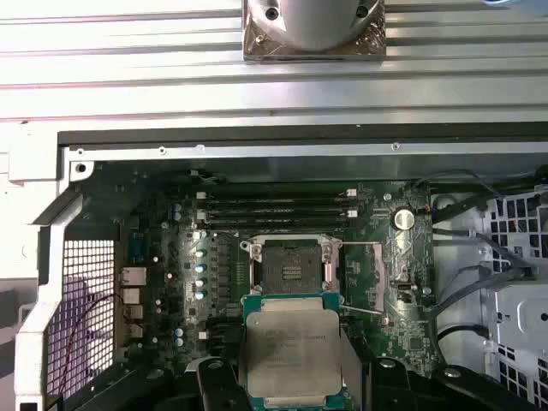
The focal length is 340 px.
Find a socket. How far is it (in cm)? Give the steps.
Position in the image: (291, 261)
Endpoints: (262, 266), (320, 266)
Span in the image = 320 - 262 = 58 px
True span ~ 5.8 cm
Distance from the camera = focal length * true span / span in the image = 340 * 5.8 / 58 = 34.0 cm
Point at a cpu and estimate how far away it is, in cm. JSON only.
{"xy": [291, 347], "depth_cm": 15.6}
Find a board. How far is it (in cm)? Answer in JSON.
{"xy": [172, 215], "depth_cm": 34.7}
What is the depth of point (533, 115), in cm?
35.8
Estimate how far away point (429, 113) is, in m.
0.368
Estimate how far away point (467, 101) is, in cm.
36.8
